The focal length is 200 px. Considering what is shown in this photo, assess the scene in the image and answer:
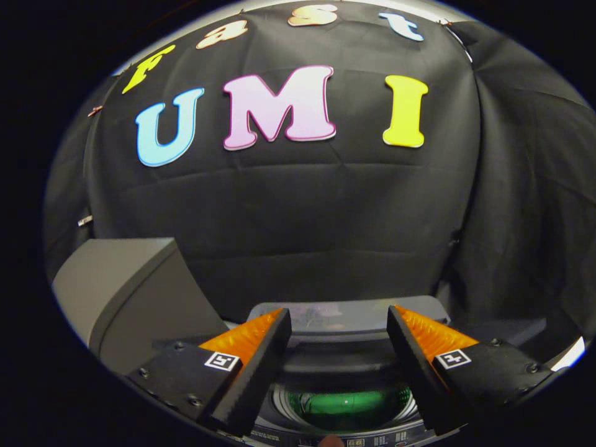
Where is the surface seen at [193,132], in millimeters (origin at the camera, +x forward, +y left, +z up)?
(570, 383, 358)

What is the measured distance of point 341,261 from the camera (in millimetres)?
728

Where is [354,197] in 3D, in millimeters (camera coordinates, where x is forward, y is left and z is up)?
(638, -180, 100)

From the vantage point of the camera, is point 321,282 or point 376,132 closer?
point 376,132

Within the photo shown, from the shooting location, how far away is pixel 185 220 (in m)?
0.699

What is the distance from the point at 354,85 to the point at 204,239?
80.7cm

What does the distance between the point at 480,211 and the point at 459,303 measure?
48.4cm

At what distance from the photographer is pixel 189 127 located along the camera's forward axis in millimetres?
561

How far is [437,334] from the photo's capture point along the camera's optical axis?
77mm

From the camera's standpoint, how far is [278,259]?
0.738 meters

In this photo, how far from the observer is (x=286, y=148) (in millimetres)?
591

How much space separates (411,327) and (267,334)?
90mm

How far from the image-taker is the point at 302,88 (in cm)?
50.5

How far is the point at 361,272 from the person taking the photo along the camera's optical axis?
74.1cm

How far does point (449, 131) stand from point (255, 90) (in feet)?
2.276

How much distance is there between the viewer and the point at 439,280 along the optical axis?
29.48 inches

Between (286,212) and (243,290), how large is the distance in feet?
1.416

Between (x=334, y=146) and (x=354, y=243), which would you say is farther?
(x=354, y=243)

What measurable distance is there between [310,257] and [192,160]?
0.589 metres

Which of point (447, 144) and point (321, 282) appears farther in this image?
point (321, 282)

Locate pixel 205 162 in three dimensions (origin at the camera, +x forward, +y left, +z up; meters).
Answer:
(0.615, 0.326, 0.234)
